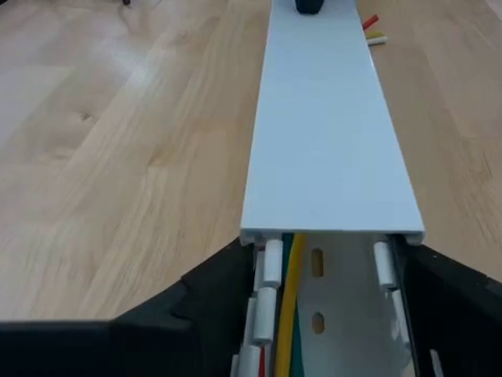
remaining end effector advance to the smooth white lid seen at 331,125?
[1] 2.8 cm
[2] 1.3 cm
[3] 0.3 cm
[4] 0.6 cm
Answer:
1
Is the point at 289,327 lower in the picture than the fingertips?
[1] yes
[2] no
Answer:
1
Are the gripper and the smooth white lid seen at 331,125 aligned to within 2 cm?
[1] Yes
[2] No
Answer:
2
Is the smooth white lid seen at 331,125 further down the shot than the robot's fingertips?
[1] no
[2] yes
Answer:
1
